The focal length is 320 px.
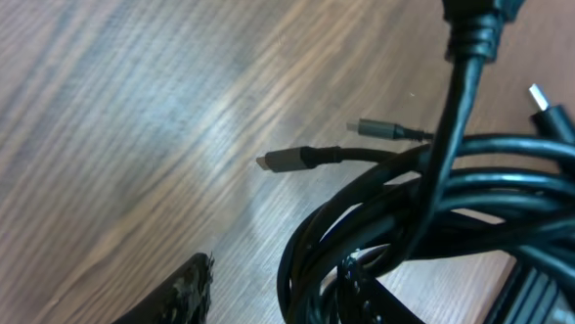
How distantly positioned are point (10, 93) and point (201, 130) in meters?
0.13

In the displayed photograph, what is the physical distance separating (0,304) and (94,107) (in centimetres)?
14.7

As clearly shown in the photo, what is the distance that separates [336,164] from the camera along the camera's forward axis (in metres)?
0.29

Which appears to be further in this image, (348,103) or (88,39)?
(348,103)

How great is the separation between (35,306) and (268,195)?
183 millimetres

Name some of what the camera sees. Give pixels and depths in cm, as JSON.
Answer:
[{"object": "small plug", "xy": [283, 159], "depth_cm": 27.2}, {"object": "thinner plug", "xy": [380, 129], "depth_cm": 30.4}]

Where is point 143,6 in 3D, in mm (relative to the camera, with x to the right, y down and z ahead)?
(-108, -117, 232)

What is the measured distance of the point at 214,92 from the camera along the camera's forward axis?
0.825 ft

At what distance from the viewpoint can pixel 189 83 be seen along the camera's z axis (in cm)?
24.5

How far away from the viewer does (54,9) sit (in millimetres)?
214

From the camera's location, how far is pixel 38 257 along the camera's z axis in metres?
0.21

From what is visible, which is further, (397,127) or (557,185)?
(397,127)

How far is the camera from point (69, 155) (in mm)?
219

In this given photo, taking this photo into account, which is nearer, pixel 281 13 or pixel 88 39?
pixel 88 39

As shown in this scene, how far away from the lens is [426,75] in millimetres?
321

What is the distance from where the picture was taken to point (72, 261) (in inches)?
8.71

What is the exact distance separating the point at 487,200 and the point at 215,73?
0.22 metres

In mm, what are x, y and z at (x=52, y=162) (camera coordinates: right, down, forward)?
(-164, 1, 216)
